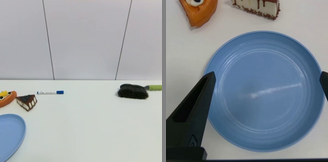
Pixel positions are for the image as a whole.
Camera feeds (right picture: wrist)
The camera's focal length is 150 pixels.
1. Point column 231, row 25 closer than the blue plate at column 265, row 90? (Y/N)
N
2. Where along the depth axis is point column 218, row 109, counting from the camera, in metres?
It's 0.247m away.
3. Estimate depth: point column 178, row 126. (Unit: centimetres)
Estimated at 7.4cm.
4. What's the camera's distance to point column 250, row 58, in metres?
It's about 0.269m away.
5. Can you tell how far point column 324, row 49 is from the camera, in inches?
I'd say 10.6in.
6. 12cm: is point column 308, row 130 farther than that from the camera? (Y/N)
Y
